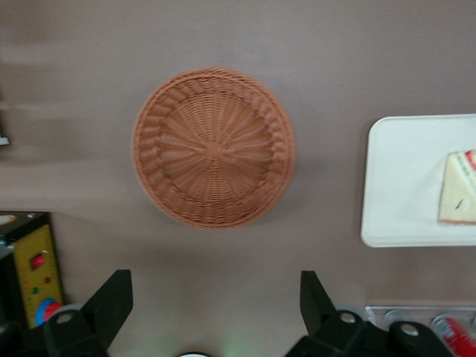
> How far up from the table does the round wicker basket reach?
5.9 cm
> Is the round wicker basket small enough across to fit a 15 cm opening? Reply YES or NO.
NO
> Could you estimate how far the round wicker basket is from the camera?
55.7 cm
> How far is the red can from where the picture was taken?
61.8 cm
